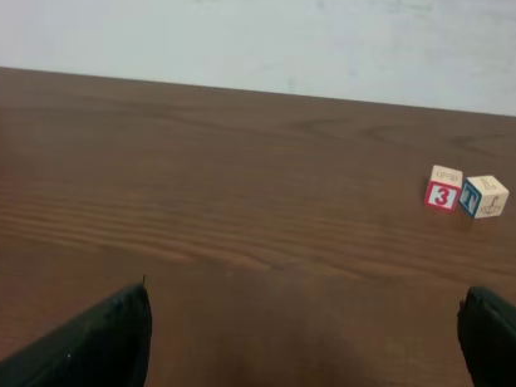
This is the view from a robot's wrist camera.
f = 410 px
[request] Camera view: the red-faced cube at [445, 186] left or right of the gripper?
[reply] Right.
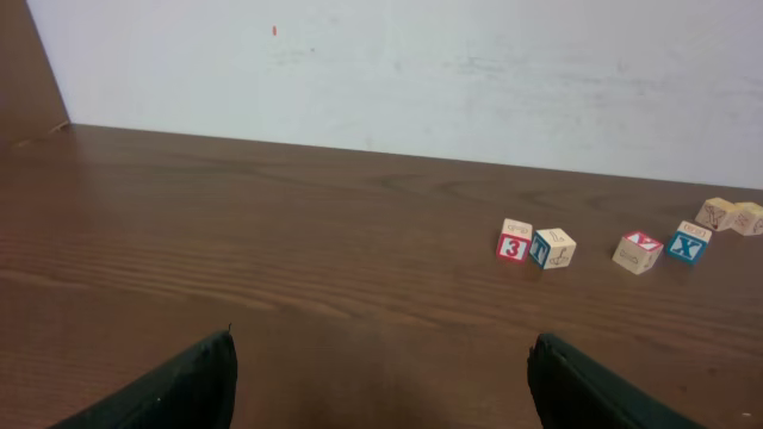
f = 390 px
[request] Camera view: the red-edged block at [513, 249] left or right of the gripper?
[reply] Right.
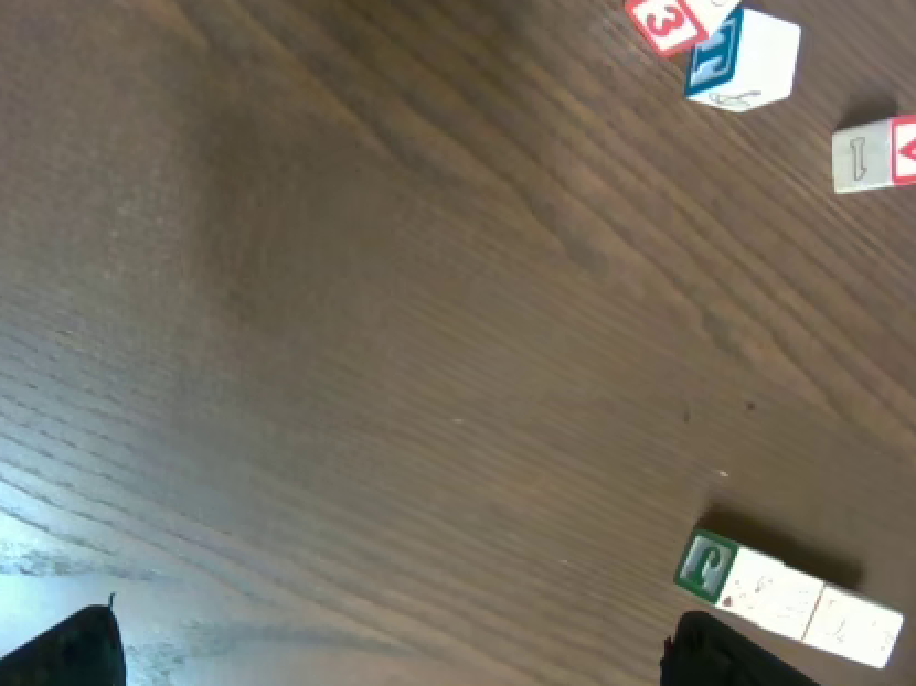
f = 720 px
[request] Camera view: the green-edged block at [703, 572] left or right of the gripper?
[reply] Right.
